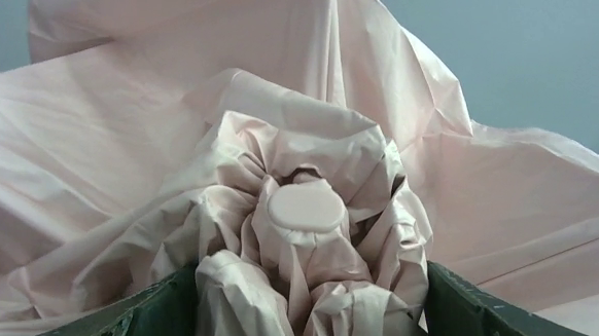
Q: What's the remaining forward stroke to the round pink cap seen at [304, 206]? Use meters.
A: Estimated 0.011 m.
